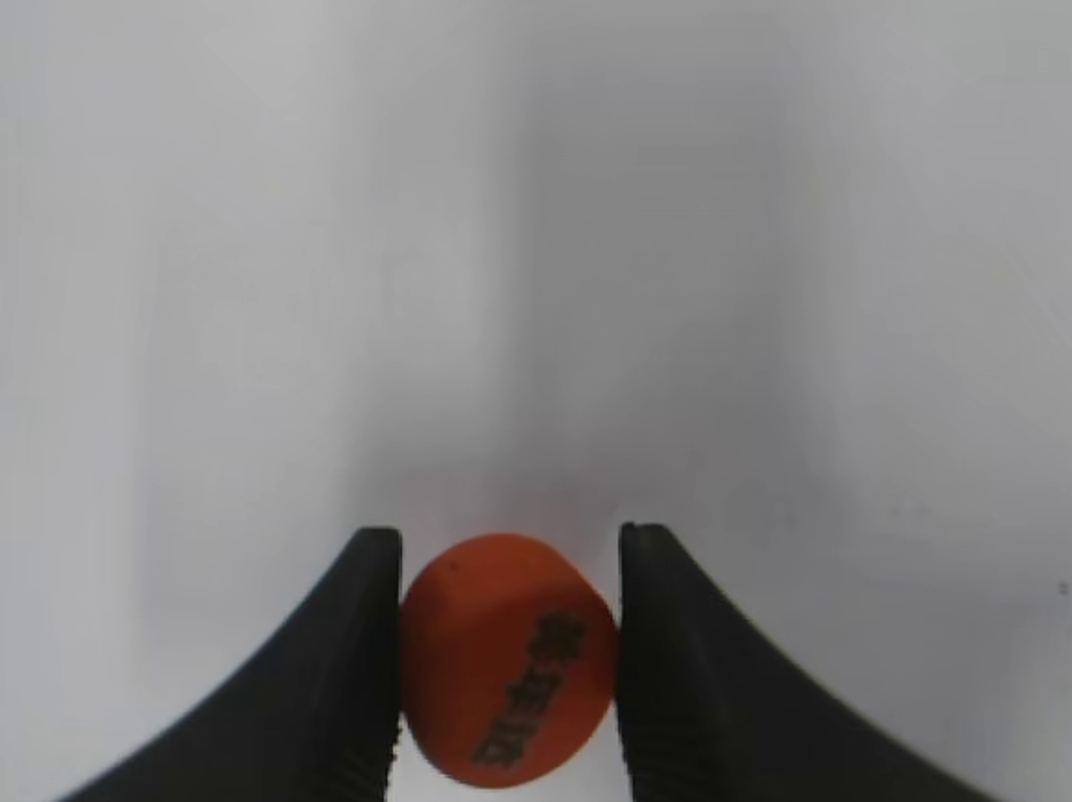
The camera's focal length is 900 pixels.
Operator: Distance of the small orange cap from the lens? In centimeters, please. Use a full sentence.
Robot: Relative to the camera, the small orange cap sits at a depth of 10.2 cm.
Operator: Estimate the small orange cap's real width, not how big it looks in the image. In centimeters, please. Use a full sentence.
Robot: To grasp the small orange cap, the gripper must open about 2.5 cm.
